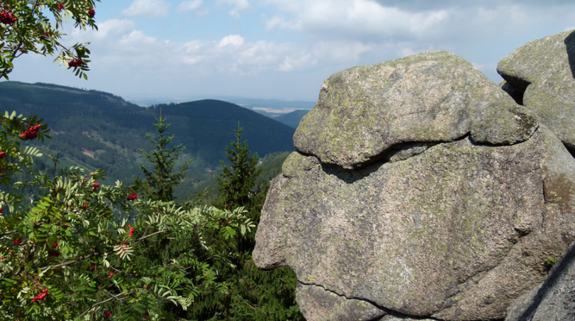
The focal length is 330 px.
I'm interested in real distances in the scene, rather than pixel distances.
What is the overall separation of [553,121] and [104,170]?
7.04 m

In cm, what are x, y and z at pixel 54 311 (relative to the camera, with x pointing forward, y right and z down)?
(349, -248, 160)

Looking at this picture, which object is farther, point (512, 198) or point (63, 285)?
point (512, 198)

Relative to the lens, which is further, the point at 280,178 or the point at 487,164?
the point at 280,178

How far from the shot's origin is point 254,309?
7.93 m

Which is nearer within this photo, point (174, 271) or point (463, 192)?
point (463, 192)

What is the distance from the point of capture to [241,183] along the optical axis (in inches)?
454

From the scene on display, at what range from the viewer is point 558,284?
3682 millimetres

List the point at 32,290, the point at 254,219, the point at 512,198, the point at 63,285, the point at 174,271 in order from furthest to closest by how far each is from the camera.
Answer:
the point at 254,219 → the point at 174,271 → the point at 512,198 → the point at 63,285 → the point at 32,290

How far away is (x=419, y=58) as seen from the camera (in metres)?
6.25

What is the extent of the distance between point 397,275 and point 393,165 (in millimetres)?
1849

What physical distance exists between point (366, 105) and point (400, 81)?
0.70 m

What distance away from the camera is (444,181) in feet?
16.8

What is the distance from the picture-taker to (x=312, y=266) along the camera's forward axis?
21.6ft

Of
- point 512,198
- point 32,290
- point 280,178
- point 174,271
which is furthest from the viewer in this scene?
point 280,178

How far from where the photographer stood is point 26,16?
10.7 ft

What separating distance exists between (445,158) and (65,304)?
551cm

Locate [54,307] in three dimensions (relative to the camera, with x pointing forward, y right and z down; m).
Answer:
(3.43, -2.44, 1.54)

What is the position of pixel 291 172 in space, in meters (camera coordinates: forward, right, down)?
(6.93, 0.07, 0.26)

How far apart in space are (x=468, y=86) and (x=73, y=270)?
6.47 metres

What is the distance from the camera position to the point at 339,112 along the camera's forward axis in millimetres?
6258

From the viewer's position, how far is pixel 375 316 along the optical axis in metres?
5.81

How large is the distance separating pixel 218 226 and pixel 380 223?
108 inches
